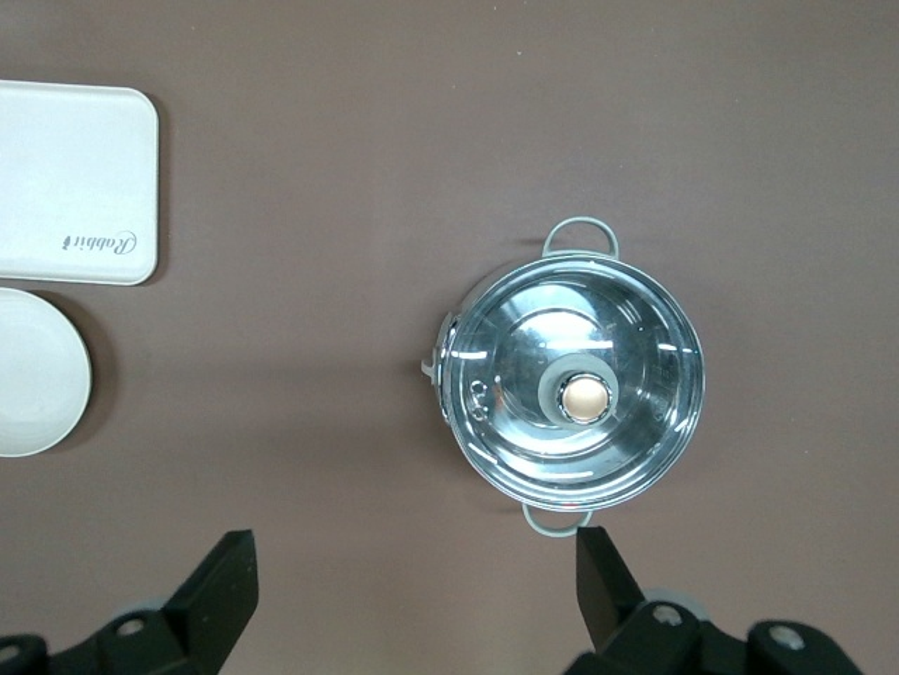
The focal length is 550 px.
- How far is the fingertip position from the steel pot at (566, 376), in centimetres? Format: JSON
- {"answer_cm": 31.7}
